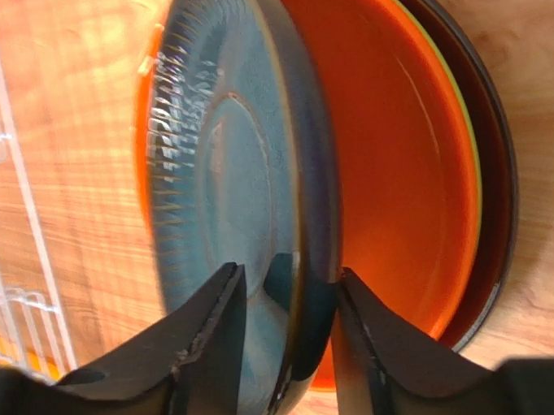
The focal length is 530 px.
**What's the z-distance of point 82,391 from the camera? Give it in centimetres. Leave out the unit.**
6.4

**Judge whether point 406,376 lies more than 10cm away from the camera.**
No

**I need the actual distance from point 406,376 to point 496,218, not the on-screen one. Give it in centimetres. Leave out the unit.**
9.8

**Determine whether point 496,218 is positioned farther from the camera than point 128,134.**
No

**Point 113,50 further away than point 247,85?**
Yes

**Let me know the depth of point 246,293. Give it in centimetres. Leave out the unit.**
15.1

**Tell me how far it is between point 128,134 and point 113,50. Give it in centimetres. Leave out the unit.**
4.3

